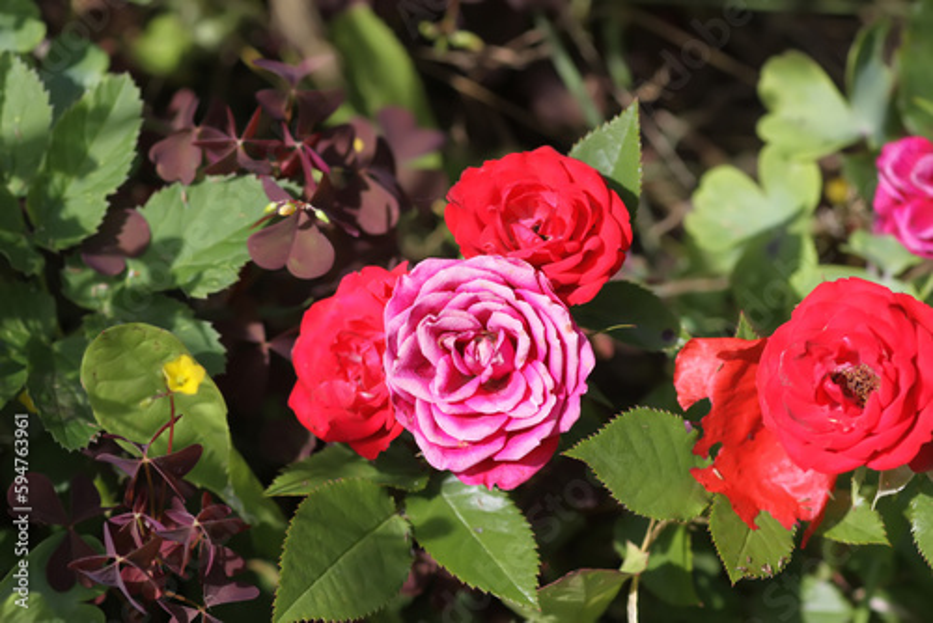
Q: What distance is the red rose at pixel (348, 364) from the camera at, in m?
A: 0.289
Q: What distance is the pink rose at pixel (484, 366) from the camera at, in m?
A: 0.275
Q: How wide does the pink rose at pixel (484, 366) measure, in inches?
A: 1.8
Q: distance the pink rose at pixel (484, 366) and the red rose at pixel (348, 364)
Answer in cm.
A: 3.2
